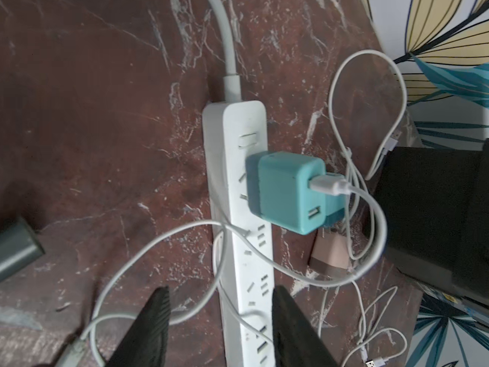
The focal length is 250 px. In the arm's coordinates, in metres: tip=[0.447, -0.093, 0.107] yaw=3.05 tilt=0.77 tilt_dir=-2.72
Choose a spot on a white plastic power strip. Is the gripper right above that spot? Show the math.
White plastic power strip: at (233, 122)
Going straight down, the gripper lands at: (133, 226)
Error right in the picture: about 0.060 m
Error up in the picture: about 0.060 m
Picture right, in the arm's axes = (cos(yaw), sin(yaw)) = (cos(3.05), sin(3.05)) = (-0.996, 0.091)
Picture up, in the arm's axes = (-sin(yaw), cos(yaw)) = (-0.091, -0.996)
Move = error right * picture right + error up * picture up = 0.060 * (-0.996, 0.091) + 0.060 * (-0.091, -0.996) = (-0.065, -0.054) m
Target = tip + move = (0.447, -0.093) + (-0.065, -0.054) = (0.382, -0.147) m
Distance to move = sqrt((-0.065)^2 + (-0.054)^2) = 0.085 m
Lined up (within 0.02 m)? 0.085 >= 0.02, so no
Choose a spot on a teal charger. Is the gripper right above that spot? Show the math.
Teal charger: at (284, 202)
Going straight down, the gripper lands at: (133, 226)
Error right in the picture: about 0.069 m
Error up in the picture: about 0.015 m
Picture right, in the arm's axes = (cos(yaw), sin(yaw)) = (cos(3.05), sin(3.05)) = (-0.996, 0.091)
Picture up, in the arm's axes = (-sin(yaw), cos(yaw)) = (-0.091, -0.996)
Move = error right * picture right + error up * picture up = 0.069 * (-0.996, 0.091) + 0.015 * (-0.091, -0.996) = (-0.070, -0.009) m
Target = tip + move = (0.447, -0.093) + (-0.070, -0.009) = (0.377, -0.102) m
Distance to move = sqrt((-0.070)^2 + (-0.009)^2) = 0.071 m
Lined up (within 0.02 m)? 0.071 >= 0.02, so no
